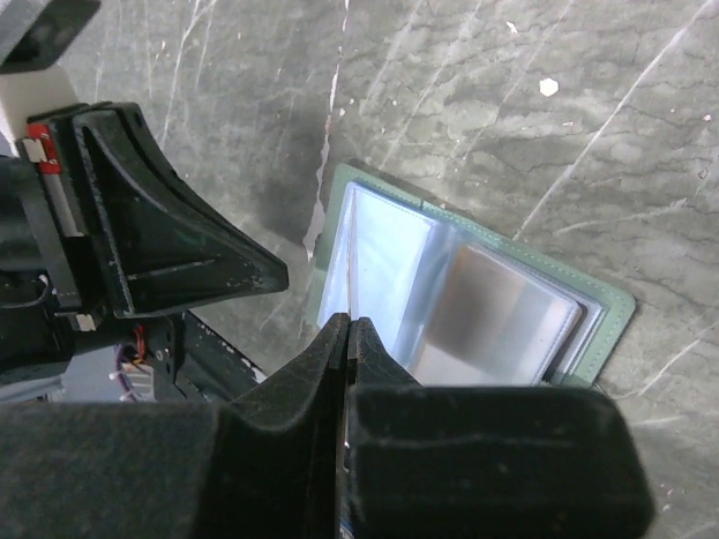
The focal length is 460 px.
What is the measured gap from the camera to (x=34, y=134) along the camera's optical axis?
185mm

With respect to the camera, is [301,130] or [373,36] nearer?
[373,36]

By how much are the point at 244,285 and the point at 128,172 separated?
0.081m

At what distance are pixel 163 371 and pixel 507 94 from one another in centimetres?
39.3

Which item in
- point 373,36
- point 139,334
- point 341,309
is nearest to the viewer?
point 373,36

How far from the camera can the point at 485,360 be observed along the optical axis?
0.668 ft

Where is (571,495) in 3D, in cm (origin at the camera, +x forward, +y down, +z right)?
(2.9, 1.5, 1.4)

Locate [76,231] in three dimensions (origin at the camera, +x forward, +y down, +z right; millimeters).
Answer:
(202, -17, -125)

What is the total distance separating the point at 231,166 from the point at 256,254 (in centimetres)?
10.9

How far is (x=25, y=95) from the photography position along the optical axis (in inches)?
7.35

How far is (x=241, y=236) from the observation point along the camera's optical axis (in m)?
0.247

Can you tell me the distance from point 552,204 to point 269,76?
0.628 ft

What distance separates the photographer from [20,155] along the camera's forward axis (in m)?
0.184

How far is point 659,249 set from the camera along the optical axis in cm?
16.1

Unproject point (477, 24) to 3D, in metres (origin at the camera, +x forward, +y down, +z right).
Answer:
(0.191, -0.105, 0.050)

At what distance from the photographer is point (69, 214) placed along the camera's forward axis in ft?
0.651

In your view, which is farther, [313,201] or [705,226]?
[313,201]

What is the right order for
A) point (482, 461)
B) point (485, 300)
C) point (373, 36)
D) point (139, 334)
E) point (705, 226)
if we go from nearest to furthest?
point (482, 461), point (705, 226), point (485, 300), point (373, 36), point (139, 334)

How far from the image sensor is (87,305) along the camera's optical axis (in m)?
0.213

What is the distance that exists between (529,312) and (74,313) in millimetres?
202

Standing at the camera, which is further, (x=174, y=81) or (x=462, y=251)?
(x=174, y=81)

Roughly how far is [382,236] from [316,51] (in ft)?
0.371

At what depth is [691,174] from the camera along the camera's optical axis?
152 millimetres
